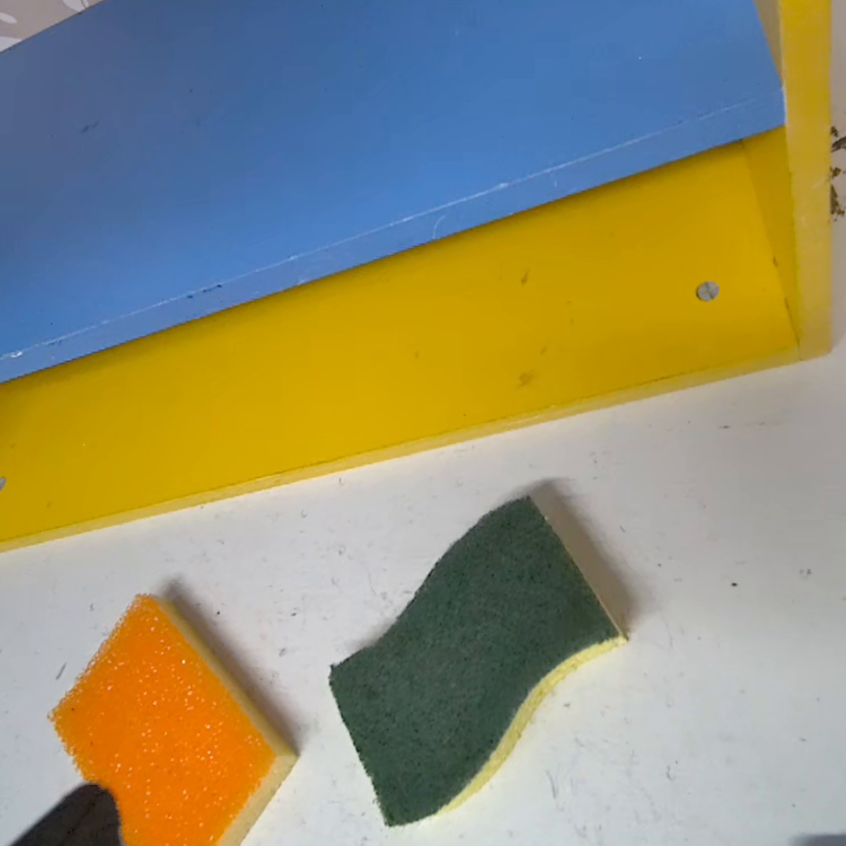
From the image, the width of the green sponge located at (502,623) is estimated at 6 centimetres.
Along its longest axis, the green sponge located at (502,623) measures 11 centimetres.
